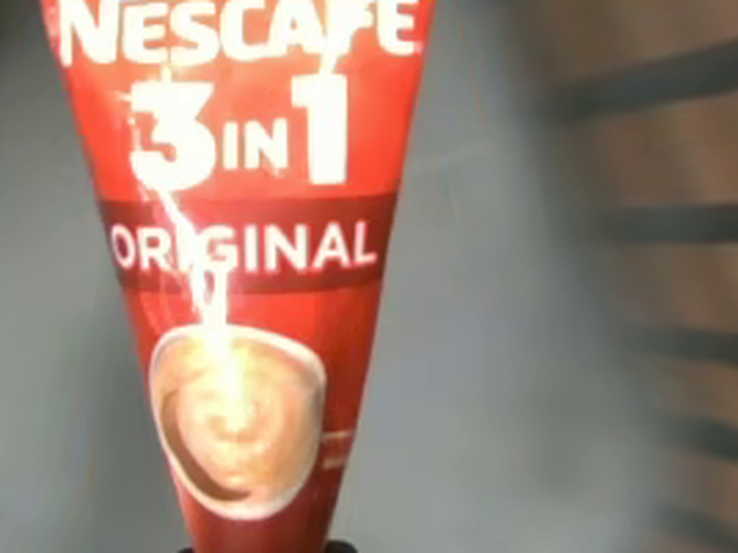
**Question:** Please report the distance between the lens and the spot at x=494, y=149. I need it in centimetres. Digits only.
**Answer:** 24

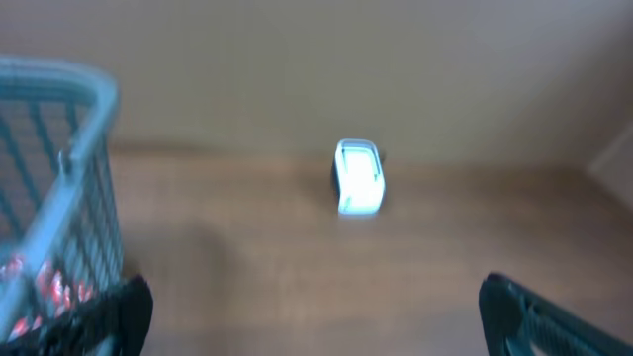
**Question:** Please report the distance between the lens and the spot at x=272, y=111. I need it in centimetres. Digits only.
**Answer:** 65

